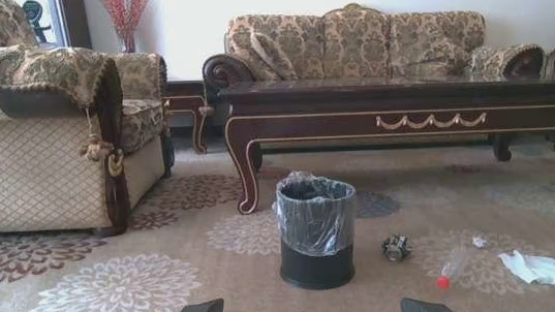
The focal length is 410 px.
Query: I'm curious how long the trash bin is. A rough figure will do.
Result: 0.3 meters
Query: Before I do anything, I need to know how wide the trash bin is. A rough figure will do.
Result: 0.2 meters
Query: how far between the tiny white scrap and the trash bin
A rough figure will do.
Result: 0.6 meters
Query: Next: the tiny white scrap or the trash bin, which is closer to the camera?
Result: the trash bin
